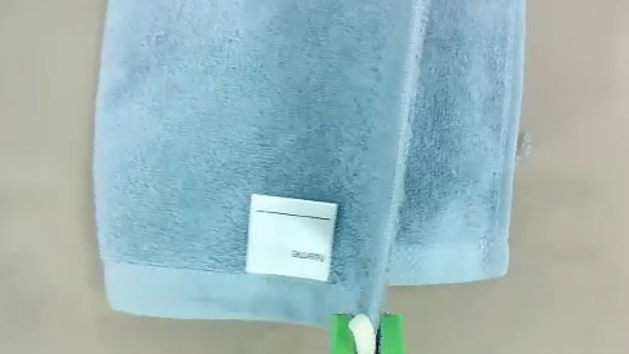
> How wide is the small white rectangular tag where the fingers would close on it?
A. 4 centimeters
B. 6 centimeters
A
> Estimate the camera's range to the small white rectangular tag.
A. 19 centimeters
B. 35 centimeters
A
